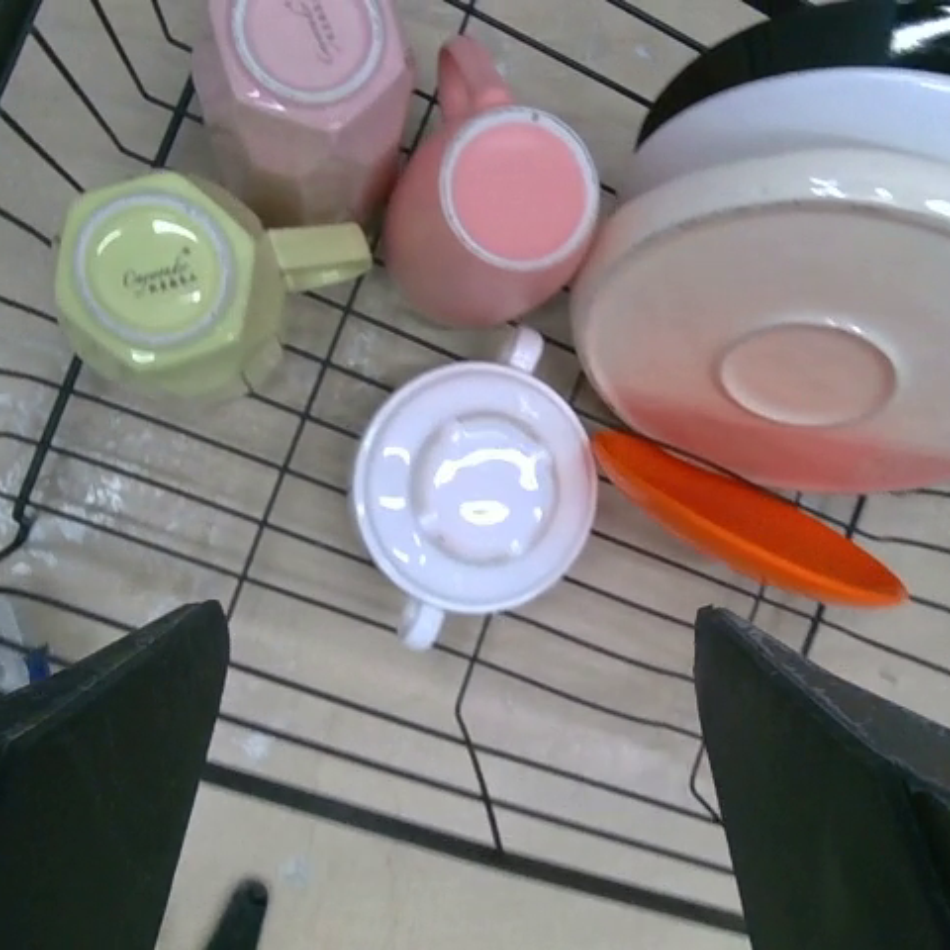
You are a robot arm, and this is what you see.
> Using screen coordinates where y increases downward, is the dy needed to move a cursor from the white mug at (x=474, y=489) to the yellow-green mug at (x=177, y=272) positive or negative?
Negative
> During a left-to-right gripper sweep in the camera's view, is the yellow-green mug at (x=177, y=272) reached before or after the gripper's present spot?
Before
> In a top-to-bottom list of what's in the photo, would the yellow-green mug at (x=177, y=272) be placed after the white mug at (x=474, y=489)?
No
> If a text caption were centered exactly between the yellow-green mug at (x=177, y=272) and the white mug at (x=474, y=489), on which side of the caption would the white mug at (x=474, y=489) be: right or left?
Right
